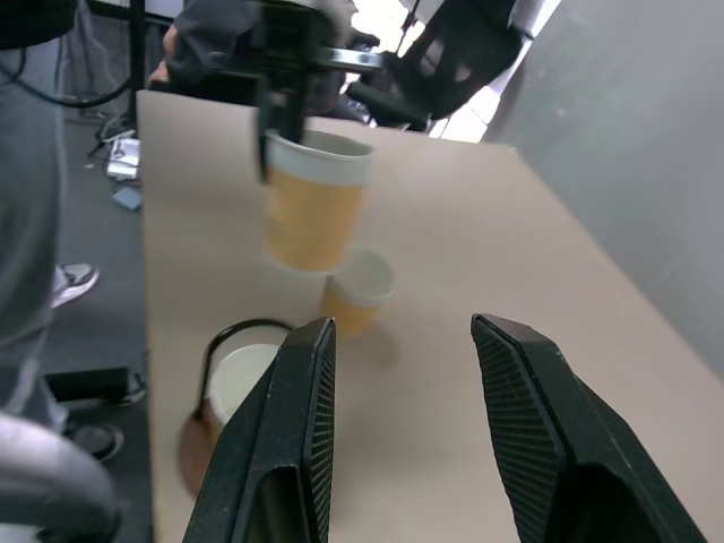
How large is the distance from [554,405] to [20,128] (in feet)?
2.183

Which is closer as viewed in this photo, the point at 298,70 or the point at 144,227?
the point at 298,70

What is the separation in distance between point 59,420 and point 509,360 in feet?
3.722

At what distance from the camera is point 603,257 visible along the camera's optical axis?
2.648 feet

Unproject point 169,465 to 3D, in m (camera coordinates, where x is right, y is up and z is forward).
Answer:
(-0.147, -0.152, 0.348)

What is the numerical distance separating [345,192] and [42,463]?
0.422m

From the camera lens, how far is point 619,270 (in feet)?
2.613

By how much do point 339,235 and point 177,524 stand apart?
0.242 meters

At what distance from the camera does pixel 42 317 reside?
2.456 feet

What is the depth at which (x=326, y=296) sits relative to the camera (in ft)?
1.469

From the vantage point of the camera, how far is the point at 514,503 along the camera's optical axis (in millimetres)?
77

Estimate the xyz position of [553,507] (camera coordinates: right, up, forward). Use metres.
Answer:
(0.028, -0.034, 0.063)

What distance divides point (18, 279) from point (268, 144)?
0.584 metres

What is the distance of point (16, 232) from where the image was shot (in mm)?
604

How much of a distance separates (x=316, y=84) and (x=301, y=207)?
83 millimetres

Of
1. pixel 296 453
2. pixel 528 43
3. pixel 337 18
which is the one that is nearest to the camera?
pixel 296 453

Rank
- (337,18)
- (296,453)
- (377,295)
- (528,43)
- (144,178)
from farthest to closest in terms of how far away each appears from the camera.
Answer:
(528,43)
(144,178)
(377,295)
(337,18)
(296,453)

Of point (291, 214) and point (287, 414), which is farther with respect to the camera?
point (291, 214)

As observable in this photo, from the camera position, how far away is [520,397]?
0.073 meters

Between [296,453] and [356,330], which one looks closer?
[296,453]

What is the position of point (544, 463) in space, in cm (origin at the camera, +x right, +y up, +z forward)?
(2.7, -2.8, 6.5)

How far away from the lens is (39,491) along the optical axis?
444mm

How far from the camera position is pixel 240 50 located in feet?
0.923
